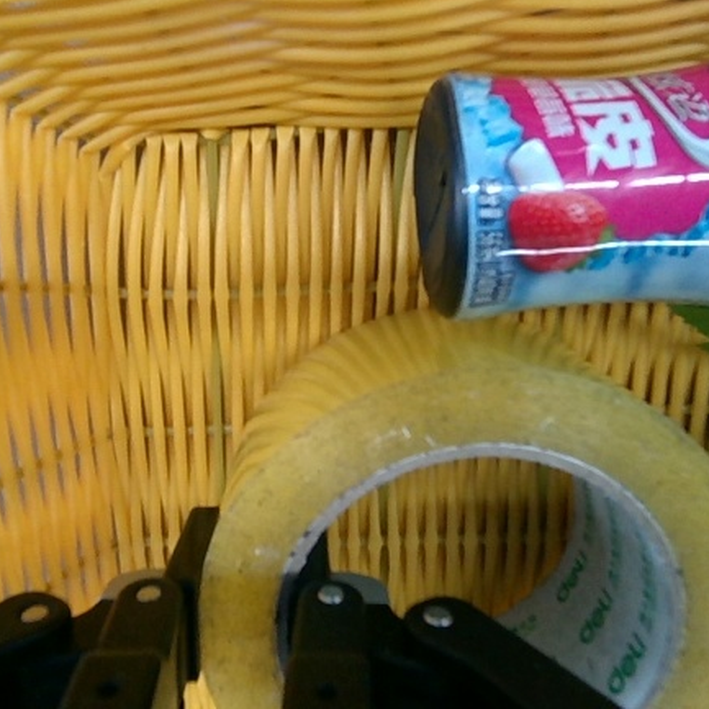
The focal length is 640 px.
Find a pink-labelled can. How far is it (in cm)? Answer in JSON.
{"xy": [626, 185], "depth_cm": 10.6}
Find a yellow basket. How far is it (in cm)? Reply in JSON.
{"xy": [20, 333], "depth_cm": 14.2}
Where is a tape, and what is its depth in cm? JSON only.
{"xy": [316, 446], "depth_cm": 11.3}
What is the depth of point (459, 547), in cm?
17.5
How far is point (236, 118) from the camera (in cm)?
14.3
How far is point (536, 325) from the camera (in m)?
0.161
